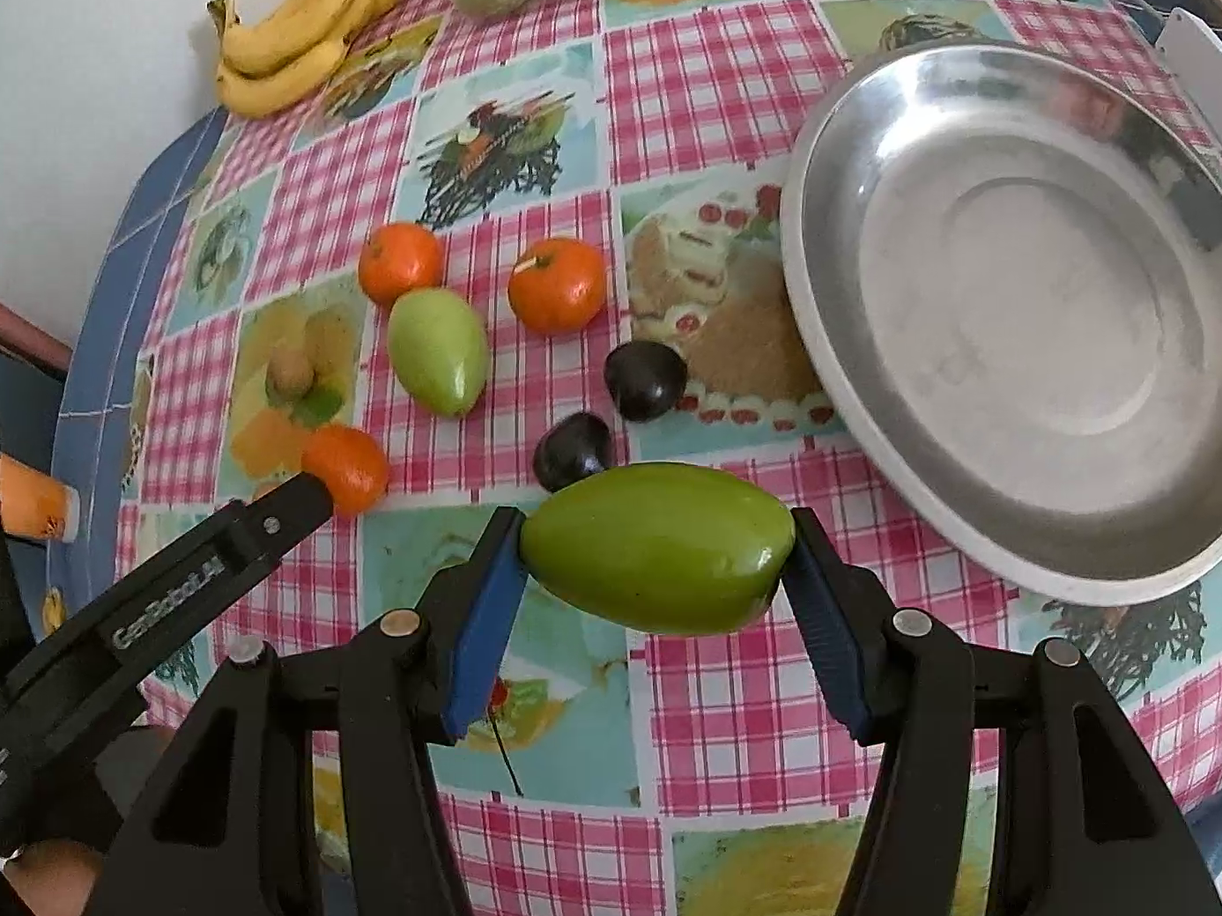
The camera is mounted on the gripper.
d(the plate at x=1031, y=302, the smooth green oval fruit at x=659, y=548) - 17.1 cm.
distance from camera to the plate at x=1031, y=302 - 16.6 cm.
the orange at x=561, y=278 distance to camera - 18.1 cm.
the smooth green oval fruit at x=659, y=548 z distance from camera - 9.4 cm.
